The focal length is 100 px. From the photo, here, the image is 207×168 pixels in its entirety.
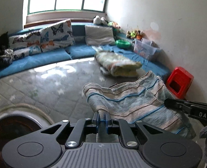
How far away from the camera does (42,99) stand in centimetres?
26.8

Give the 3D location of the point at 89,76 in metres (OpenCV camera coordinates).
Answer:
(-0.053, -0.028, 0.393)

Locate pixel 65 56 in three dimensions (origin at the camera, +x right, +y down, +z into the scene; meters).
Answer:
(-0.503, -0.369, 1.276)

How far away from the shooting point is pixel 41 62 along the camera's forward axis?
1.08 metres

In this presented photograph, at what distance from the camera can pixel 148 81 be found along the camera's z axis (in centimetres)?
25.3

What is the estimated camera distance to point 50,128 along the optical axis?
76 millimetres

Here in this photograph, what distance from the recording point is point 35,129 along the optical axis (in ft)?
0.63

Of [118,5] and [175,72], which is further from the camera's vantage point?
[118,5]

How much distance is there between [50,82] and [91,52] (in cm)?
124.8

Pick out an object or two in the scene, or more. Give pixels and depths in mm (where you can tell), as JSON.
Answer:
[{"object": "dark round inset", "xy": [11, 129]}, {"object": "green bowl", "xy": [123, 43], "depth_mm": 1777}, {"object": "red stool", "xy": [180, 81], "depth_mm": 1080}, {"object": "grey pillow", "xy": [99, 34], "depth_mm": 1848}, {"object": "clear storage box", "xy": [145, 49]}, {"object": "striped cloth", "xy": [131, 101]}]

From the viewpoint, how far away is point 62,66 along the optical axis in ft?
1.39

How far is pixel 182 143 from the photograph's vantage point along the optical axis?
47mm

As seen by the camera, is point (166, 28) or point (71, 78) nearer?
point (71, 78)

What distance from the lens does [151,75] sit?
0.26 metres

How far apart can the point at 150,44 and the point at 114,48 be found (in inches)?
24.25

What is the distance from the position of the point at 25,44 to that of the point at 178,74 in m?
2.27

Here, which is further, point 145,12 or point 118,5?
point 118,5

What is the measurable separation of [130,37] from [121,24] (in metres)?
0.58
